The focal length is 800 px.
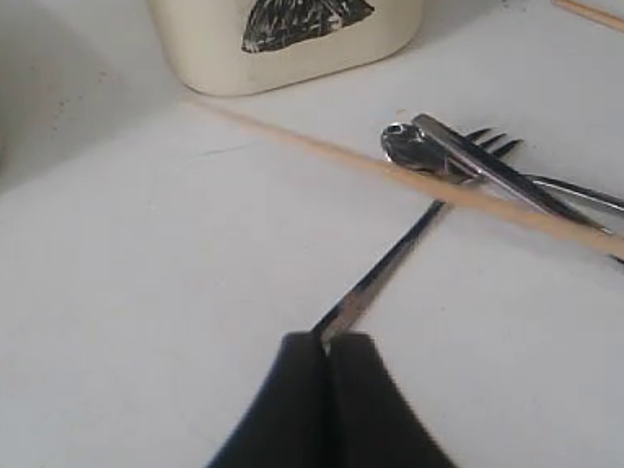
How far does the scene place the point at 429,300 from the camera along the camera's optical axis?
1.070 feet

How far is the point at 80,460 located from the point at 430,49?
298 millimetres

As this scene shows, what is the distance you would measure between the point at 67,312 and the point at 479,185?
0.632ft

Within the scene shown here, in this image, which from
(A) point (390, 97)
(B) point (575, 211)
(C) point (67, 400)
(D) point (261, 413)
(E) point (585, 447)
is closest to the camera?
(D) point (261, 413)

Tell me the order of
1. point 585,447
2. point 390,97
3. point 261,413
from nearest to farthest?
1. point 261,413
2. point 585,447
3. point 390,97

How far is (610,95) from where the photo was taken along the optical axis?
16.20 inches

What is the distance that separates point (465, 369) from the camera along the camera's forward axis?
0.300 meters

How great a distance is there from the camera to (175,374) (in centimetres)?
31.4

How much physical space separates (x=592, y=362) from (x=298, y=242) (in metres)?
0.132

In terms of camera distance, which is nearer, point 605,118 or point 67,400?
point 67,400

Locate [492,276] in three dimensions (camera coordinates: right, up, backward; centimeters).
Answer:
(7.4, -1.7, -33.1)

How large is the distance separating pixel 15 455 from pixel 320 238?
0.486 ft

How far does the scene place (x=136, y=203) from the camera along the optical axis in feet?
1.300

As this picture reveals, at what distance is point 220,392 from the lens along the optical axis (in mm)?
306

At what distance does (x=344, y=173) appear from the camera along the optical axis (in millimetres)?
392

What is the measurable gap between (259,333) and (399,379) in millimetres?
60

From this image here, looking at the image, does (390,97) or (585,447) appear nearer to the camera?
(585,447)

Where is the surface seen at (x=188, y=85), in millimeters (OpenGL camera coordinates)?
(-73, 87, -466)

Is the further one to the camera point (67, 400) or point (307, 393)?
point (67, 400)

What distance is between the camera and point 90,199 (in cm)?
40.2

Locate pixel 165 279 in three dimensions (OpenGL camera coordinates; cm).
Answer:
(-6.4, -2.0, -35.3)

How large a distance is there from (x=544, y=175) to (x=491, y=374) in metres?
0.118

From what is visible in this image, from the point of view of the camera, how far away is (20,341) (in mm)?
338
